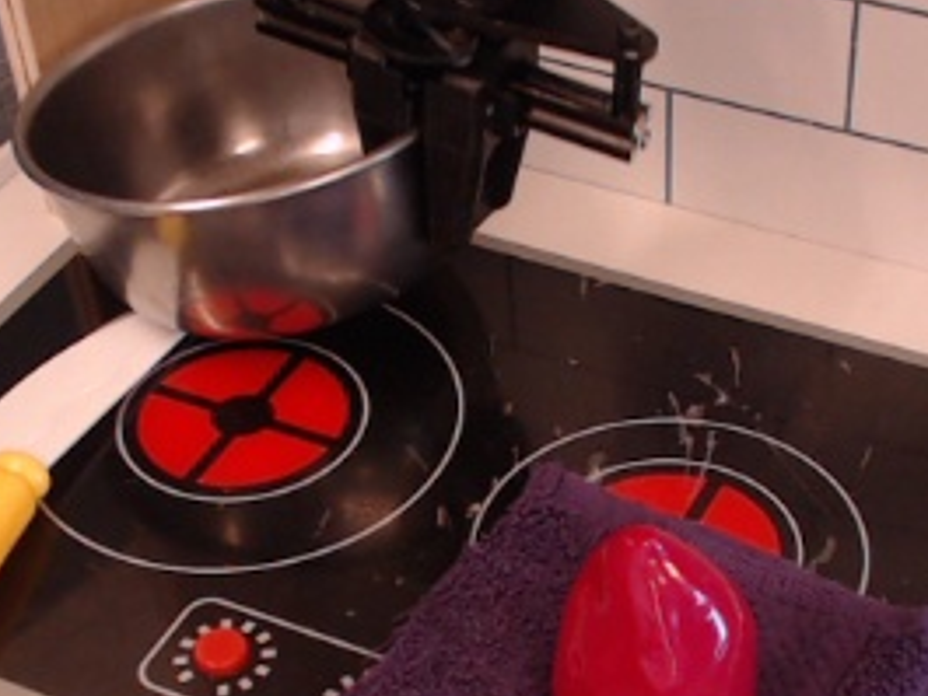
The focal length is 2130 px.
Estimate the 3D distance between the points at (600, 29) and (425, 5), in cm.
4.0
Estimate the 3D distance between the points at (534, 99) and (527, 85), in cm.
0.4
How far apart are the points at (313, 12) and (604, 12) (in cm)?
7.4
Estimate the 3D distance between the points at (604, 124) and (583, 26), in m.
0.022
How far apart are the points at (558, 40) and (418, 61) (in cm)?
4.3
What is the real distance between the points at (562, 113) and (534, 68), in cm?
1.6
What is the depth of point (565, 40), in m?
0.472
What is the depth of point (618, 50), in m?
0.469
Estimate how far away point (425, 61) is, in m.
0.498
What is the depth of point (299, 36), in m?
0.512
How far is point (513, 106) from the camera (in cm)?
49.3
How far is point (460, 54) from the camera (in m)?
0.497
